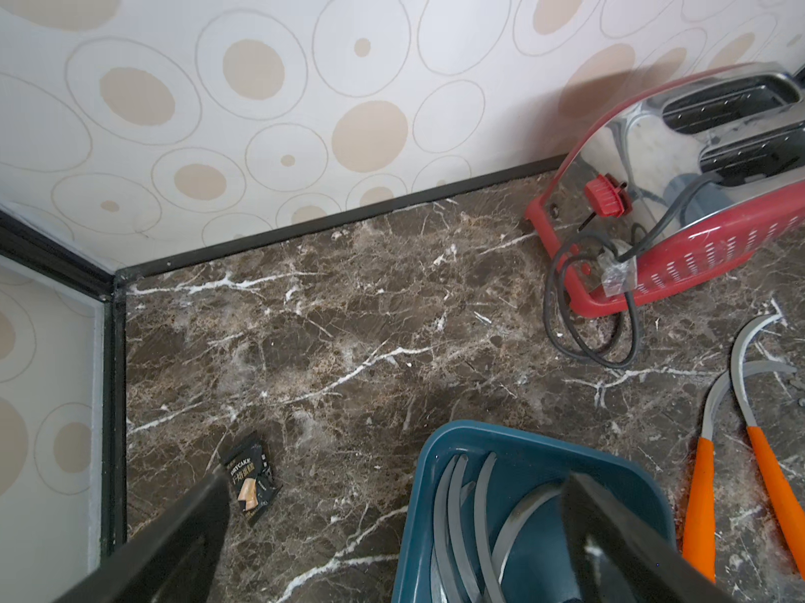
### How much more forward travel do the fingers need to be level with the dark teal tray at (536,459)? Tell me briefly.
20.6 cm or so.

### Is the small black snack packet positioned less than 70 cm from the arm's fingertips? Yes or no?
Yes

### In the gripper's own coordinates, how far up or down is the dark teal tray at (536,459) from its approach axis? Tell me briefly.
Shift 23.9 cm down.

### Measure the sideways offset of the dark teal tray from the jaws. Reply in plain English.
16.1 cm to the right to line up with the dark teal tray.

